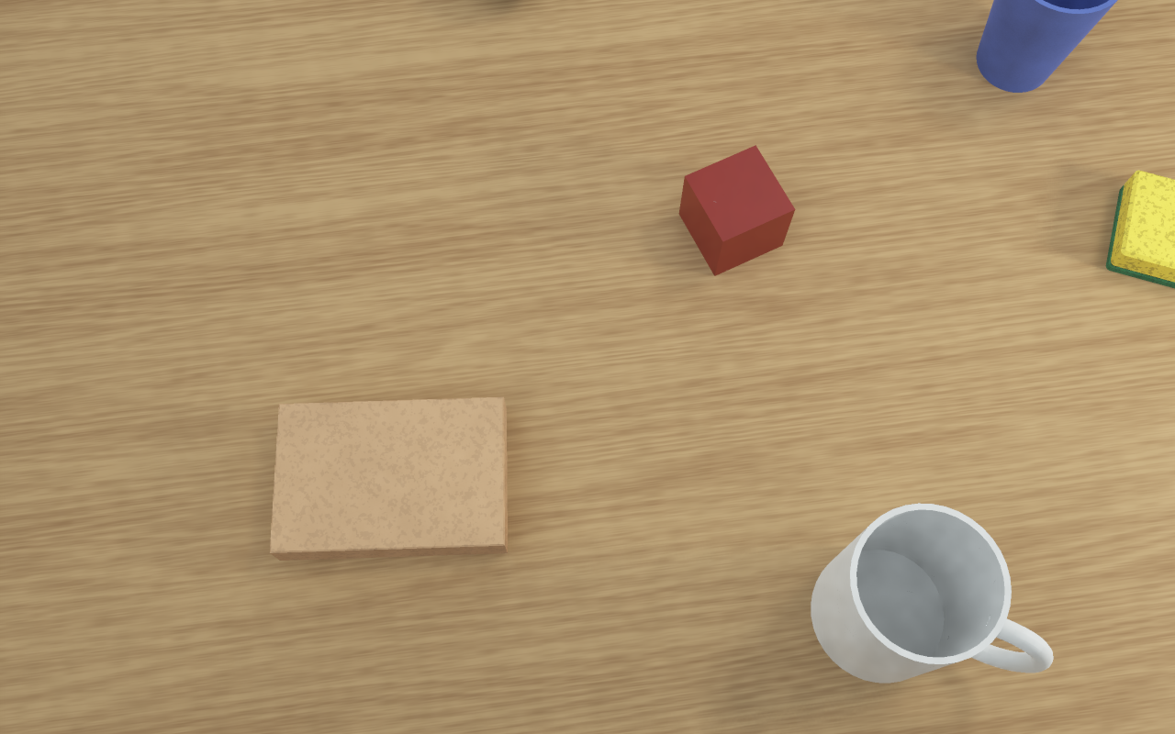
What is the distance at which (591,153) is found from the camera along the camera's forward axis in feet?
2.366

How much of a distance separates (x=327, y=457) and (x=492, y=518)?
9.8 centimetres

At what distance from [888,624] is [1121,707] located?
0.127 m

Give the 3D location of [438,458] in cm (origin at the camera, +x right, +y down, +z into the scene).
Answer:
(-8.2, 5.0, 62.9)

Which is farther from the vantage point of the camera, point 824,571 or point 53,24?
point 53,24

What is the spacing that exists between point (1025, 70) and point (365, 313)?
0.430 metres

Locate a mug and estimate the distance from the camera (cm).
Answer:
(920, 599), 62.1 cm

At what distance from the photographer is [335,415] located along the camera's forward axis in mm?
638

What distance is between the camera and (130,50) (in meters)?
0.749

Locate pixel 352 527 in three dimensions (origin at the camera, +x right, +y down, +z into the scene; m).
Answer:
(-0.126, 0.086, 0.616)

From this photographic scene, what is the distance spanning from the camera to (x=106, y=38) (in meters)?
0.752

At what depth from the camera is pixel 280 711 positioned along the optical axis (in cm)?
60.7

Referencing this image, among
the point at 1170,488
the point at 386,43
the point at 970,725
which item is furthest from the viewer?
the point at 386,43

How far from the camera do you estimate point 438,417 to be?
2.091 feet

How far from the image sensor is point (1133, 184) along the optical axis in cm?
68.7

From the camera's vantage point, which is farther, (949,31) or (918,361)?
(949,31)

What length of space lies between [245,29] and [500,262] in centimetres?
24.1

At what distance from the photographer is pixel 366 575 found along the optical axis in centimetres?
63.1
